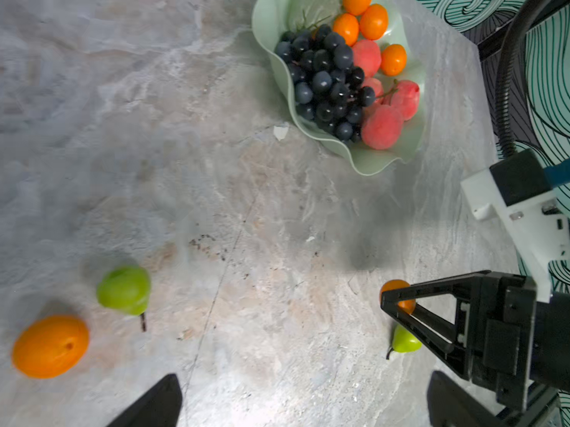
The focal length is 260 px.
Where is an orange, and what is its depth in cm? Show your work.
Location: (51, 345)
Endpoints: (33, 323), (68, 369)
Size in the image = √((68 - 33)² + (369 - 323)²) = 58 px
Real size ≈ 3.1 cm
Distance from the camera = focal length · real size / size in the image = 260 · 3.1 / 58 = 13.9 cm
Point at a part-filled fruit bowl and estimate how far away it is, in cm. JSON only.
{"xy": [350, 77], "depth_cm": 26.0}
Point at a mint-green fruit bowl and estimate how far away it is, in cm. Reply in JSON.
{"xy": [276, 15], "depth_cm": 24.0}
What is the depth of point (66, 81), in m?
0.186
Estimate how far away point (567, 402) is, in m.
0.553
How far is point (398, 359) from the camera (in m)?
0.323
